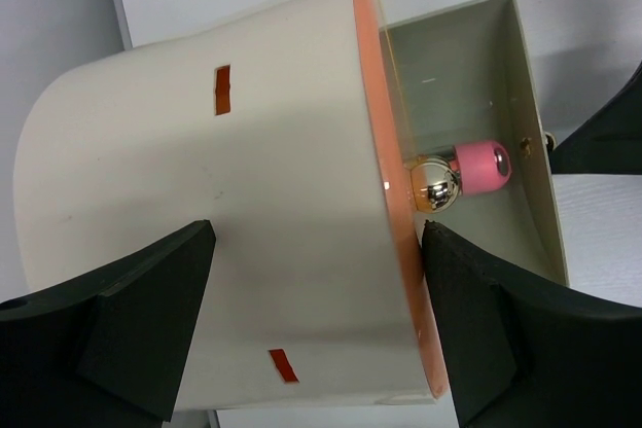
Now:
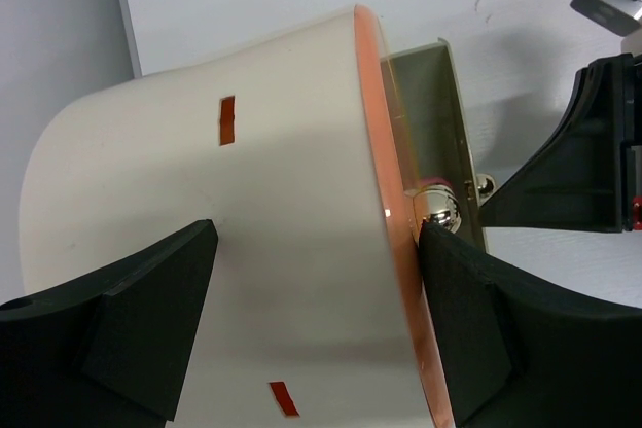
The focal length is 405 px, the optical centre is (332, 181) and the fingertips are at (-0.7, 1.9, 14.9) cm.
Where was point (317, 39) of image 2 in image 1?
[314, 8]
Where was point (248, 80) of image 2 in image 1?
[244, 50]
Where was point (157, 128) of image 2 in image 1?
[152, 99]
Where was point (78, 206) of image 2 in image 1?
[73, 184]
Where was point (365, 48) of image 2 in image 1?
[364, 18]
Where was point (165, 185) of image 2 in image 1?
[161, 161]
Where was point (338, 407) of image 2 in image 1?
[336, 377]
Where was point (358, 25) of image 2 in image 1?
out of view
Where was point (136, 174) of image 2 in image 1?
[131, 149]
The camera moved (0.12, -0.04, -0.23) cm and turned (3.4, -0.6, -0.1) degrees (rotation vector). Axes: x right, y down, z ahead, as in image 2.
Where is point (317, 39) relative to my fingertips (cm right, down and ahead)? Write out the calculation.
Same point in image 1: (314, 8)
Lens distortion: small
With the camera's turn undone = (314, 8) rotated by (-3.4, 0.6, 0.1) degrees = (319, 36)
Shift in y = 36 - 39 = -3 px, too small to triangulate
Depth ≈ 16.0 cm
Right of the camera = (x - centre x) * depth / focal length = (317 - 332) * 16.0 / 405 = -0.6 cm
Down from the camera = (y - centre y) * depth / focal length = (39 - 181) * 16.0 / 405 = -5.6 cm
From the fingertips = (right, down, depth) - fingertips = (-0.6, -5.6, 16.0) - (-0.7, 1.9, 14.9) = (0.1, -7.5, 1.1) cm
Between the fingers? no
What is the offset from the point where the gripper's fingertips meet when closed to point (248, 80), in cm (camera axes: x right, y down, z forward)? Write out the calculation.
Same point in image 1: (244, 50)
Lens distortion: small
With the camera's turn undone = (244, 50) rotated by (-3.4, 0.6, 0.1) degrees = (250, 76)
Shift in y = 76 - 80 = -4 px, too small to triangulate
Depth ≈ 16.0 cm
Right of the camera = (x - centre x) * depth / focal length = (248 - 332) * 16.0 / 405 = -3.3 cm
Down from the camera = (y - centre y) * depth / focal length = (80 - 181) * 16.0 / 405 = -4.0 cm
From the fingertips = (right, down, depth) - fingertips = (-3.3, -4.0, 16.0) - (-0.7, 1.9, 14.9) = (-2.6, -5.9, 1.1) cm
Between the fingers? no
